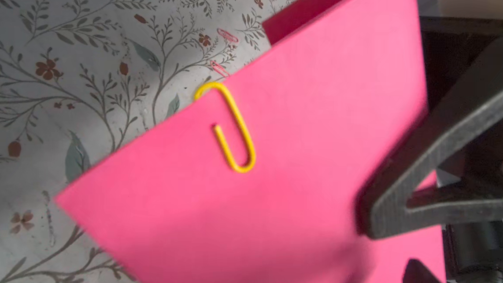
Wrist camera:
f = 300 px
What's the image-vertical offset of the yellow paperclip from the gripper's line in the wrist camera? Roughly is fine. up 5 cm
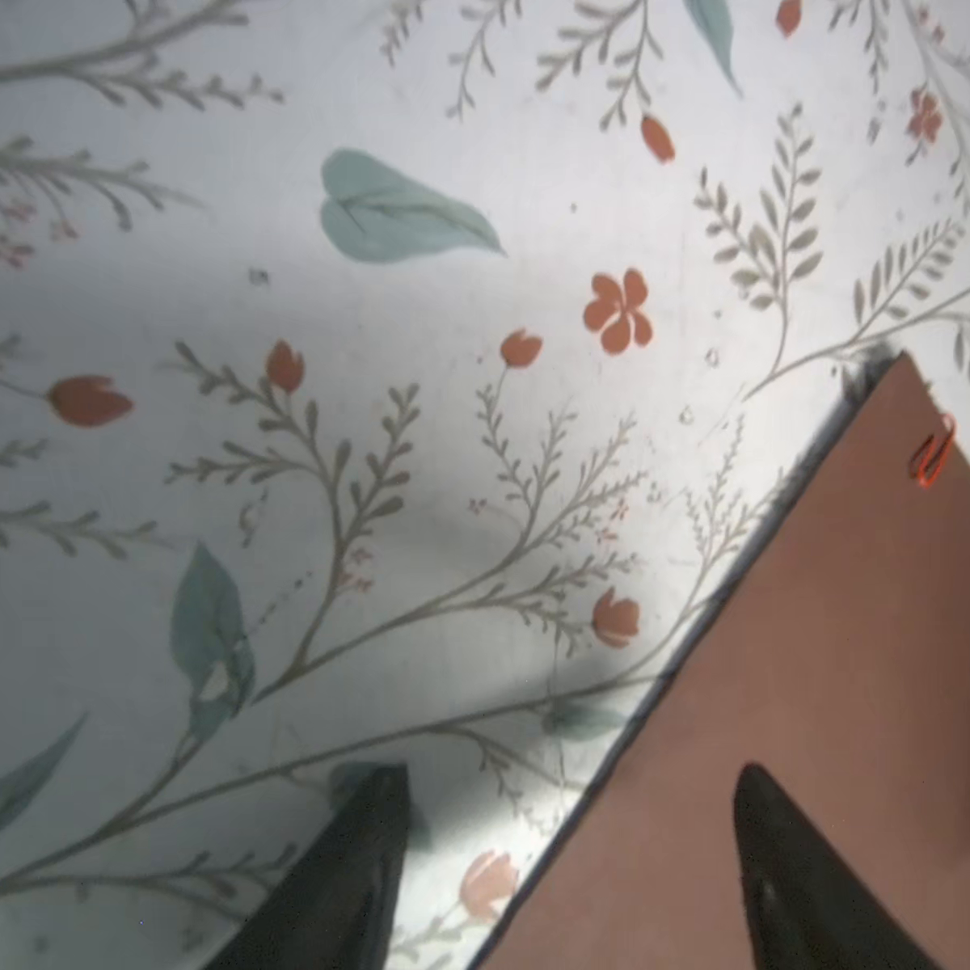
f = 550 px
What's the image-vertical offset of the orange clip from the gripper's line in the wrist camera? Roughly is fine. up 3 cm
